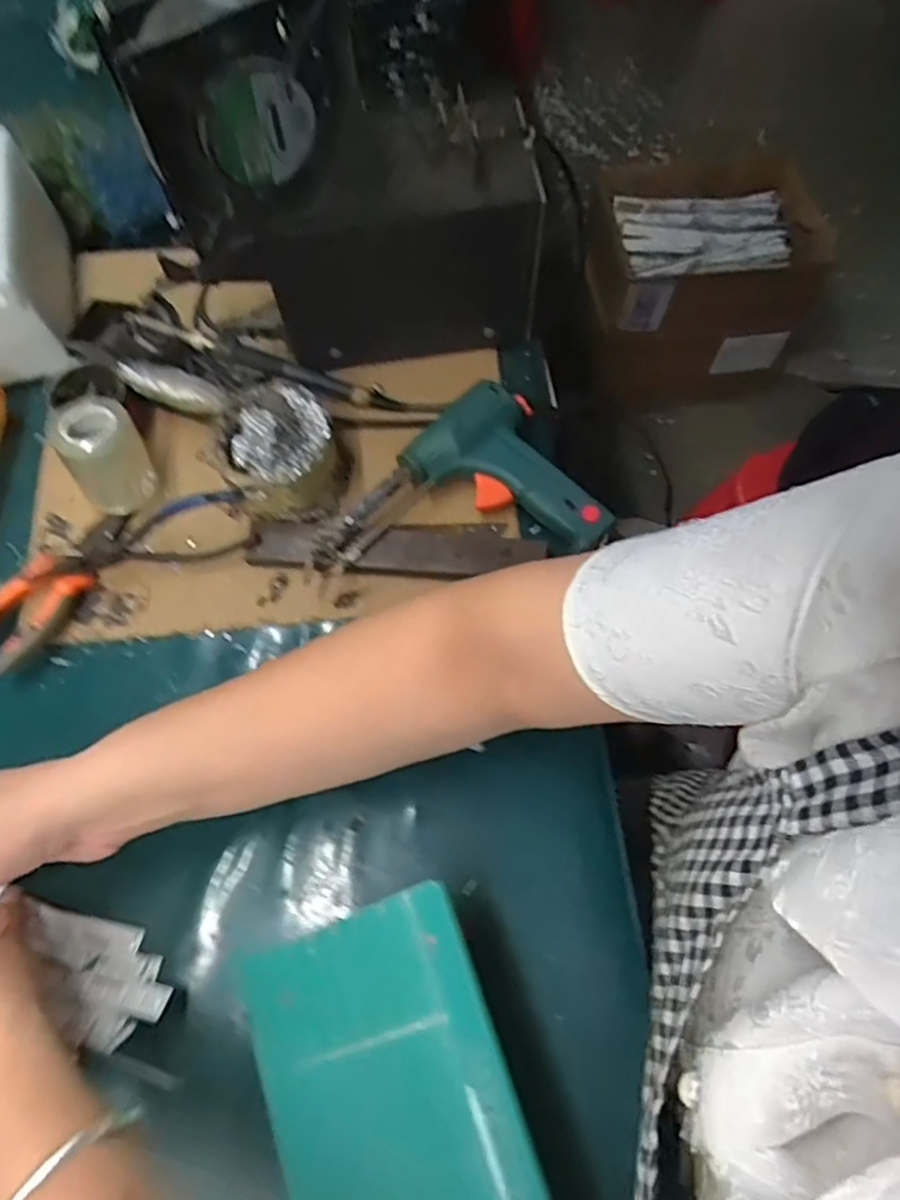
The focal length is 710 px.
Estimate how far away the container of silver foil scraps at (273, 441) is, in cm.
49.9
